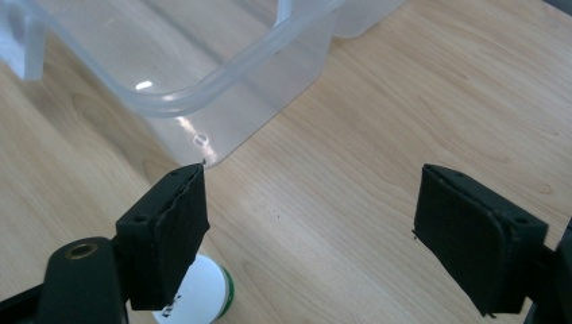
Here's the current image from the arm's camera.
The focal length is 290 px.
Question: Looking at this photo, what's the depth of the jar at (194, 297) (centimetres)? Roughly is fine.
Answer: ~15 centimetres

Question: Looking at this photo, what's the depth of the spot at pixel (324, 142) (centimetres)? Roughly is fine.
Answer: ~26 centimetres

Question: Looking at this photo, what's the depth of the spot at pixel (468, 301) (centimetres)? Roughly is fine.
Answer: ~21 centimetres

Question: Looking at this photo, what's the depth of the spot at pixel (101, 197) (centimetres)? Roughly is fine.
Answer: ~23 centimetres

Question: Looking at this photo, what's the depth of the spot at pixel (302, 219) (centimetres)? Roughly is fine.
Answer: ~23 centimetres

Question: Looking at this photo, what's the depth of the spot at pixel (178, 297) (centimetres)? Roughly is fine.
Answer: ~15 centimetres

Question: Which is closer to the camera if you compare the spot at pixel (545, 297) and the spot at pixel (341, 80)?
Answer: The spot at pixel (545, 297)

